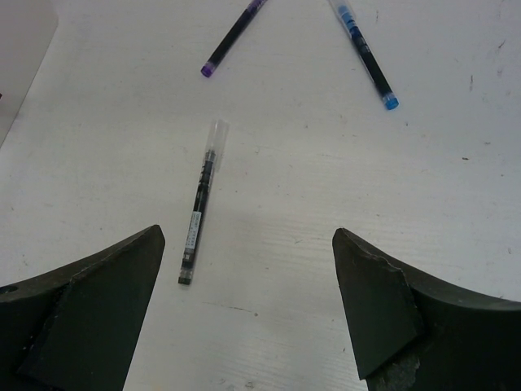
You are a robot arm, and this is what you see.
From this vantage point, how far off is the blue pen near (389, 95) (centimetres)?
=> 26.2
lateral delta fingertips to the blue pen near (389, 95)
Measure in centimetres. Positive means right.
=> 11.2
